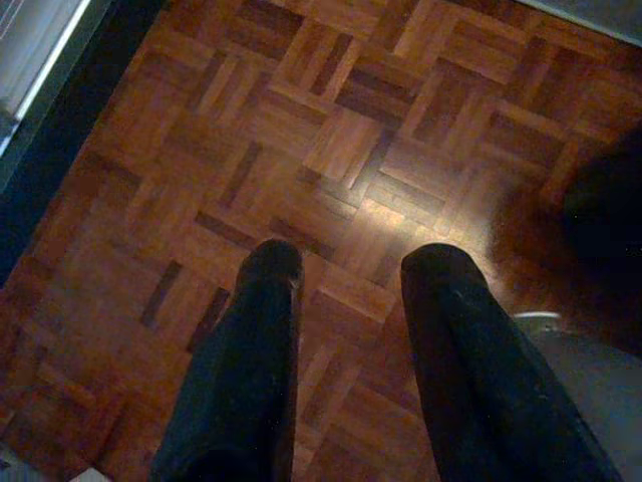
1. farther from camera: the point at <394, 463> or the point at <76, 187>?
the point at <76, 187>
2. Depth reading at the point at <257, 113>? In cm, please.
about 68.4 cm
3. Tell me the distance between the camera and the point at <361, 125>. In cm, please.
about 66.3 cm
